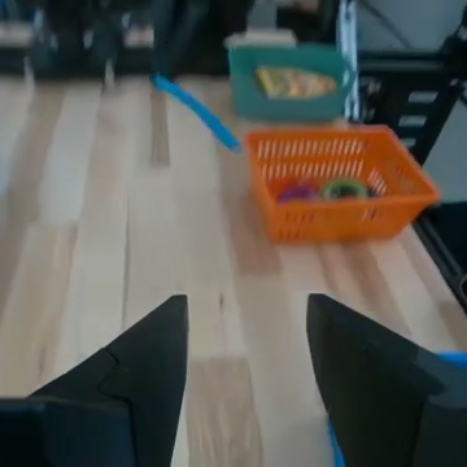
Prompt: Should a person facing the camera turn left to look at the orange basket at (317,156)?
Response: Yes

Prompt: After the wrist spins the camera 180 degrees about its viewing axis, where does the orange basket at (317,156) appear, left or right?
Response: Left

